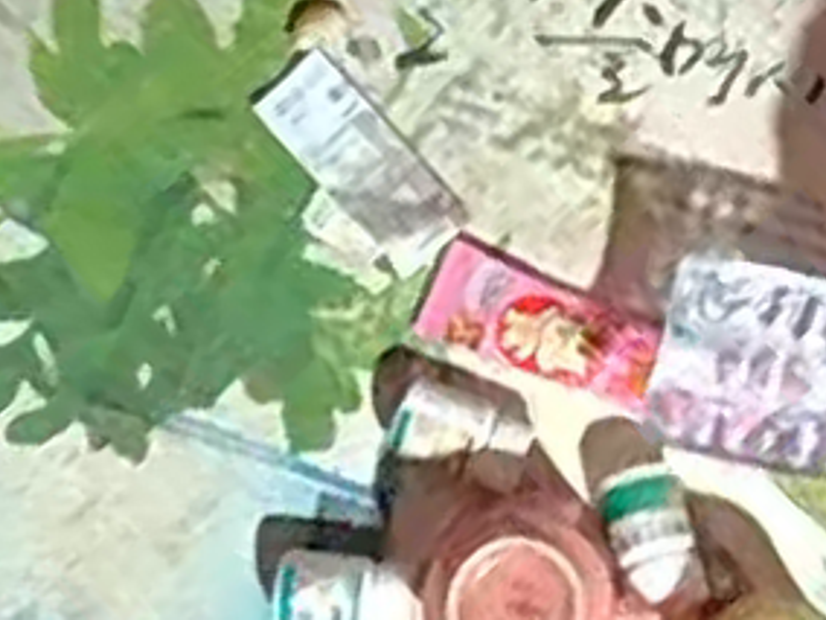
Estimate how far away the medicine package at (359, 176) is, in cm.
58.4
